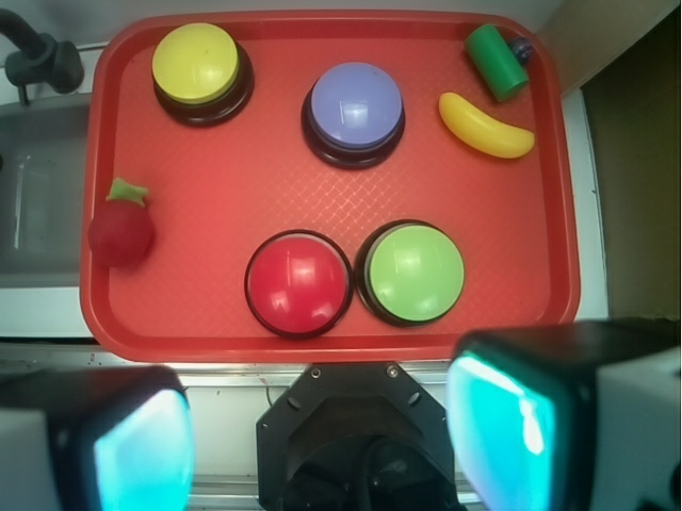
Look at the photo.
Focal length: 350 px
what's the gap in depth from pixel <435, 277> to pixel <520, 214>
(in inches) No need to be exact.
around 2 inches
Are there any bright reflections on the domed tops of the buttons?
Yes, small shiny highlights
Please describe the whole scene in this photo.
A red tray holds four round buttons with black bases, coloured yellow, blue-purple, red and green. Around them on the tray are a yellow banana-shaped object, a green cylinder with a dark end, and a round red object with a green top. A grey sink and a dark tap are at the left, and parts of a gripper with glowing cyan pads show at the bottom.
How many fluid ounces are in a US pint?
16 US fluid ounces
